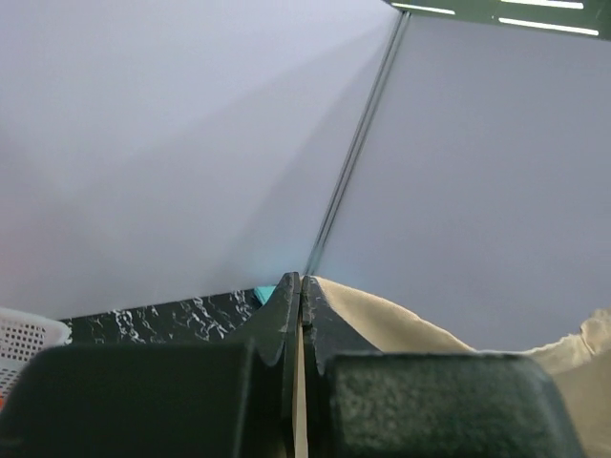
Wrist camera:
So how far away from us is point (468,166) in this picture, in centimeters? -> 96.1 cm
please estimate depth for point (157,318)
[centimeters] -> 98.0 cm
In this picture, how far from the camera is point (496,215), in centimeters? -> 91.4 cm
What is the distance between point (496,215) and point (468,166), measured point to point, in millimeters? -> 146 mm
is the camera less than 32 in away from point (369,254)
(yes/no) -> no
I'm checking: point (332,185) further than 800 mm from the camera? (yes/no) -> yes
